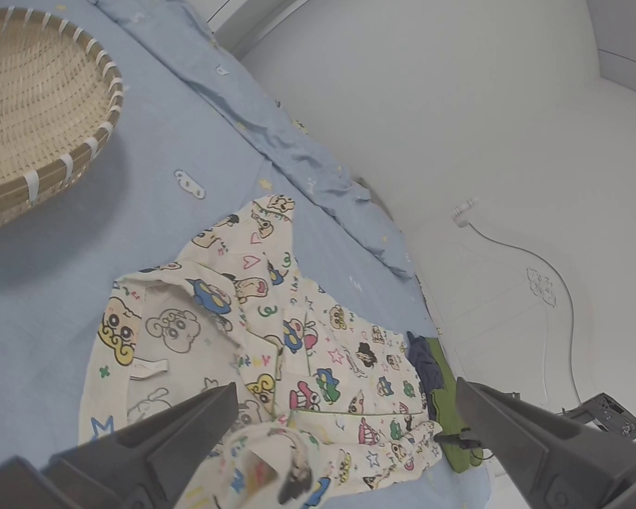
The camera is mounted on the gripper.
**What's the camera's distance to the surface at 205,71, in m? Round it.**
0.46 m

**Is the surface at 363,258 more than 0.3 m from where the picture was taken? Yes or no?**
yes

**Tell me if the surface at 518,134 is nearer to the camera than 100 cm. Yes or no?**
no

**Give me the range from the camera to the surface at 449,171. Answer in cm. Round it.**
163 cm

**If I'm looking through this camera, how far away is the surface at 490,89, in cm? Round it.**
122 cm

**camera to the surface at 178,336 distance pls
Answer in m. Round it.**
0.19 m

